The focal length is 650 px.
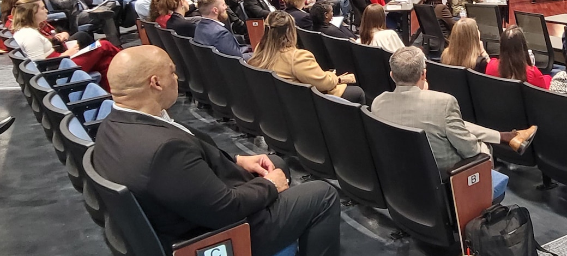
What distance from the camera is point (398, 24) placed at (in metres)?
8.54

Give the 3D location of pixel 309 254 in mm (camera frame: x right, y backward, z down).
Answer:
(97, -2381, 455)

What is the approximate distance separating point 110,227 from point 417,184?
4.02 feet

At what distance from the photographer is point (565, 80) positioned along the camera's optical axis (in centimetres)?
350

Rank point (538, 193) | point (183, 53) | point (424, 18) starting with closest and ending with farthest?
1. point (538, 193)
2. point (183, 53)
3. point (424, 18)

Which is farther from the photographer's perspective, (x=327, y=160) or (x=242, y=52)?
(x=242, y=52)

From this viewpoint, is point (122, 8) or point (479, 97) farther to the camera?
point (122, 8)

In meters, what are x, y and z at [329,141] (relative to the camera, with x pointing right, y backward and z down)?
(0.24, -3.35, 0.07)

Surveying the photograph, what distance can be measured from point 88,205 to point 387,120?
1.31 meters

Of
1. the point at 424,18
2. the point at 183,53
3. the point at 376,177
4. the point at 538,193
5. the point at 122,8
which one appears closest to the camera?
the point at 376,177

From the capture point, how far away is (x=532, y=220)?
133 inches

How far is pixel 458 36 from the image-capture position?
4.17 m

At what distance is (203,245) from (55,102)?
5.08ft

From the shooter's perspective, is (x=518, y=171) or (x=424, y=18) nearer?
(x=518, y=171)

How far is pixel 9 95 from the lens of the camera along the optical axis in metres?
6.20

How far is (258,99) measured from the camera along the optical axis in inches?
159

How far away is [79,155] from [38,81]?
5.20 ft

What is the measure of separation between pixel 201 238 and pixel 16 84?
5152 mm

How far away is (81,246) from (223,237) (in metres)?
1.45

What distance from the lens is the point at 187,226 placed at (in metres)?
2.18

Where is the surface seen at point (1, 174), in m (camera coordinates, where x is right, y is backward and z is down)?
(-1.77, -4.32, 0.29)

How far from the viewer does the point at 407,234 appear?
322 centimetres

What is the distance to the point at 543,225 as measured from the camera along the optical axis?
130 inches
